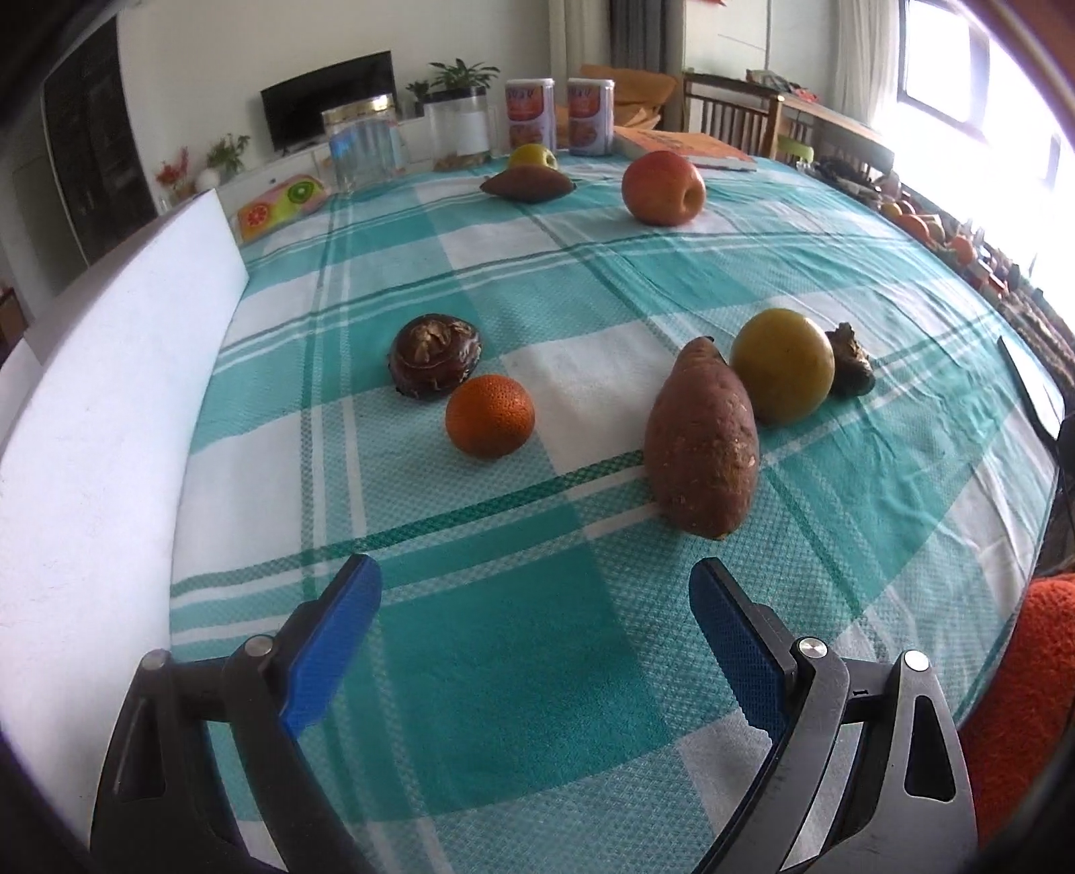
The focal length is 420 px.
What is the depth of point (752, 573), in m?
0.12
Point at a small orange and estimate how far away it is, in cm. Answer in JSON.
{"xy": [490, 411], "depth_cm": 13.9}
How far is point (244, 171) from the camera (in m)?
1.74
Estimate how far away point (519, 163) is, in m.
0.34
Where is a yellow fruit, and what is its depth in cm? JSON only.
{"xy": [781, 356], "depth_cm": 13.8}
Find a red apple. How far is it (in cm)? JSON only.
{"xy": [662, 186], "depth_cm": 25.8}
